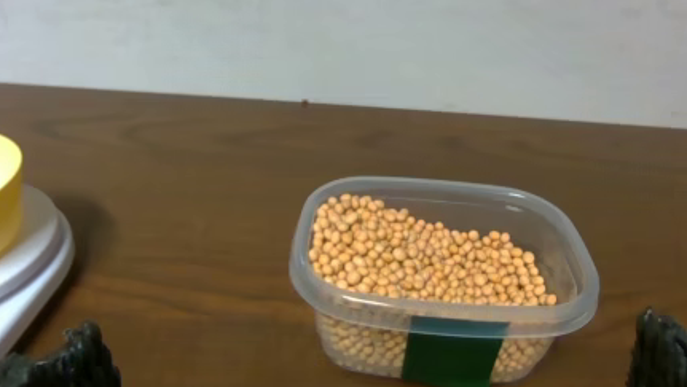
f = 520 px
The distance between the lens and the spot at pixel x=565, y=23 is 55.2 cm.
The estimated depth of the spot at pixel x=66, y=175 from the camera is 45.1 cm.
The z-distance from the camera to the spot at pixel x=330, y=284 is 24.5 cm.
